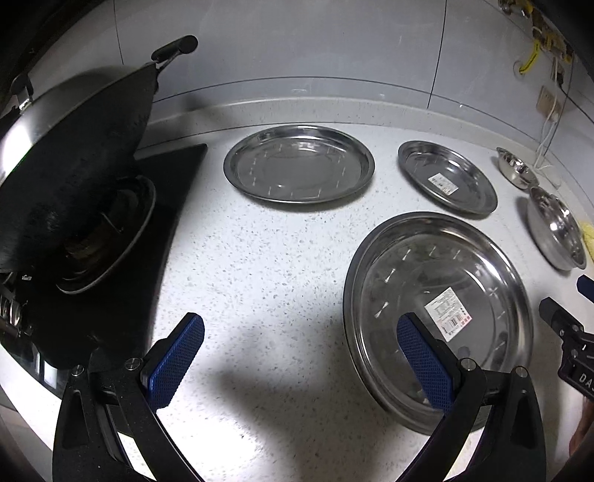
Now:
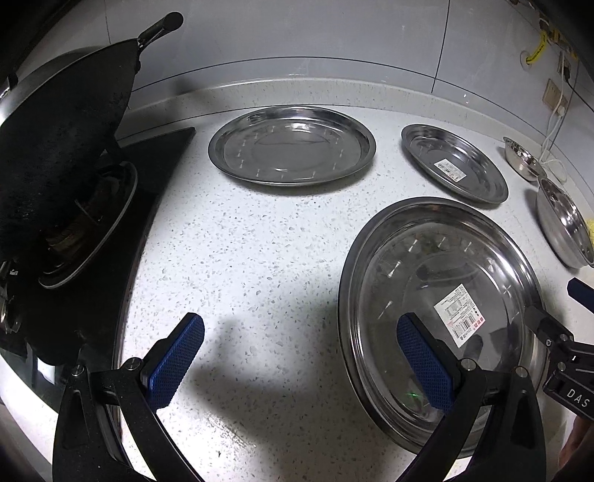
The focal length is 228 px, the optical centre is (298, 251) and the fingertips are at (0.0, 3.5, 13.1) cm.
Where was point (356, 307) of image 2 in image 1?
[357, 308]
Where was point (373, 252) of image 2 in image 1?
[372, 261]
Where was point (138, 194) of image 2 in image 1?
[157, 208]
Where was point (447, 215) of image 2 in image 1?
[438, 227]
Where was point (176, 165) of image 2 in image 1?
[192, 181]
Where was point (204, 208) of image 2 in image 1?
[222, 223]
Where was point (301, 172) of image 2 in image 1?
[308, 190]
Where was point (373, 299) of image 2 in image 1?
[372, 301]
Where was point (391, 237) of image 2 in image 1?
[388, 247]
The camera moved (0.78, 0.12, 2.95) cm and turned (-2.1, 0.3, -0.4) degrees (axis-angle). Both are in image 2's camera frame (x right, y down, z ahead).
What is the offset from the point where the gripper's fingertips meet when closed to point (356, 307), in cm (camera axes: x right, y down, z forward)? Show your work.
Match in image 1: (357, 308)
Lens distortion: small
Without the rotation = (357, 308) rotated by (2.1, -0.3, 0.4) degrees = (355, 300)
Parallax in y = 300 - 307 = -7 px, too small to triangulate
Estimated depth: about 13.6 cm
Right of the camera: about 3.6 cm
Down from the camera: about 3.5 cm
Offset = (right, down, depth) - fingertips = (3.6, 3.5, 13.6) - (0.0, 3.5, 13.1) = (3.6, 0.0, 0.5) cm
Would closing now pinch that exact spot? maybe
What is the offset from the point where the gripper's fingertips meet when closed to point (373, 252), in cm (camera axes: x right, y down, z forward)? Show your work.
Match in image 1: (372, 261)
Lens distortion: small
Without the rotation = (372, 261) rotated by (2.1, -0.3, 0.4) degrees = (371, 253)
Parallax in x = 371 - 373 = -2 px, too small to triangulate
Estimated depth: about 16.0 cm
Right of the camera: about 5.5 cm
Down from the camera: about 0.1 cm
Offset = (right, down, depth) - fingertips = (5.5, 0.1, 16.0) - (0.0, 3.5, 13.1) = (5.5, -3.4, 2.9) cm
Would closing now pinch that exact spot? no
